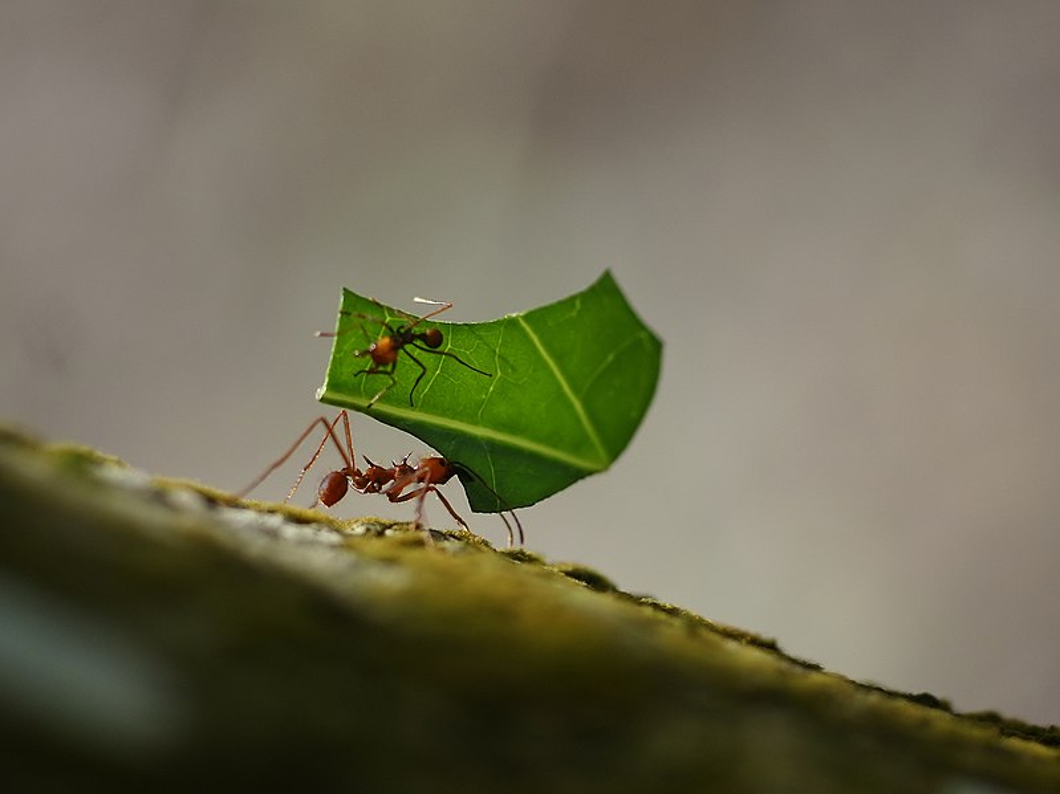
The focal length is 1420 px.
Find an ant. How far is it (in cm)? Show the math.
Position in the image: (377, 477)
Edges: (281, 456), (518, 517)
Size in pixels = √((518 - 281)² + (517 - 456)²) = 245 px
True size ≈ 1.5 cm
Depth = focal length × true size / size in pixels = 1420 × 1.5 / 245 = 8.7 cm
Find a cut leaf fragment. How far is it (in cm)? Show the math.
Position in the image: (522, 394)
Edges: (325, 381), (652, 394)
Size in pixels = √((652 - 325)² + (394 - 381)²) = 327 px
True size ≈ 1.6 cm
Depth = focal length × true size / size in pixels = 1420 × 1.6 / 327 = 6.9 cm
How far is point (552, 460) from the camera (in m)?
0.070
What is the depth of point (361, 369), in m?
0.070
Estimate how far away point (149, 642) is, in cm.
4.3
